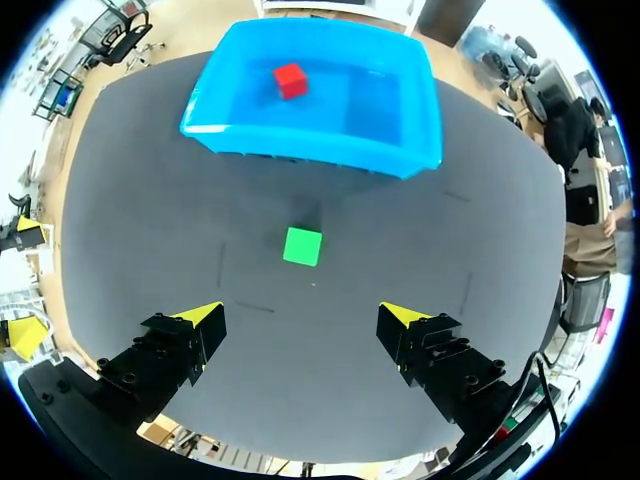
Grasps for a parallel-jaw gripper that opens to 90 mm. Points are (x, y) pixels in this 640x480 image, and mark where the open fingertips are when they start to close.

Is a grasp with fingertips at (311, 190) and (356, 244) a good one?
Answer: No

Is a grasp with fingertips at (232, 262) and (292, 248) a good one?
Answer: No

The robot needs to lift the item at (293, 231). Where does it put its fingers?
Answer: [[278, 240], [329, 250]]

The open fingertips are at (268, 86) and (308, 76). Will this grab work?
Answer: Yes

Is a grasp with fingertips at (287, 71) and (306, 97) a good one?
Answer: Yes

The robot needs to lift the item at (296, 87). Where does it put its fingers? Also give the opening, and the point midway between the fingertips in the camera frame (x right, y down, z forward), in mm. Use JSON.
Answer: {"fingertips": [[270, 94], [311, 79]], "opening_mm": 53, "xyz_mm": [-21, -172, 204]}

